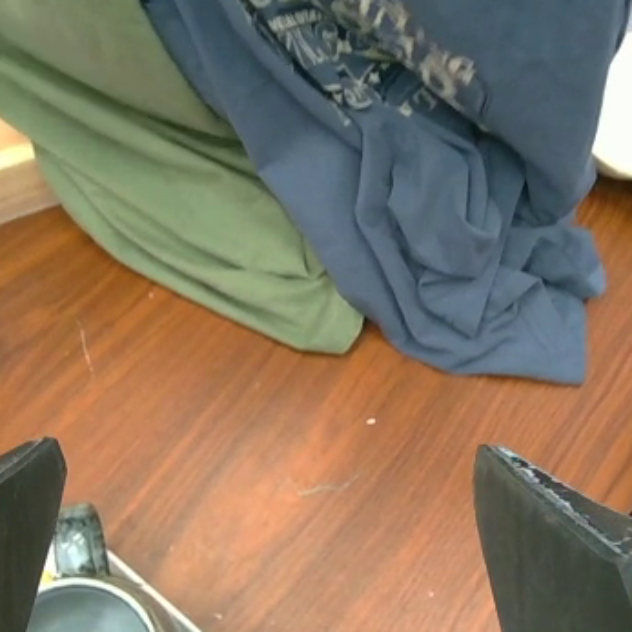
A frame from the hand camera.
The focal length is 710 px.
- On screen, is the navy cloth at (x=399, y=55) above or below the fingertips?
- above
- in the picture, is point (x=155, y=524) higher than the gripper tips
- no
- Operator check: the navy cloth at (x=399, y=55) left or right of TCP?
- right
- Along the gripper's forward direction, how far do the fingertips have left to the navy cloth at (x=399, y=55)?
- 30.7 centimeters
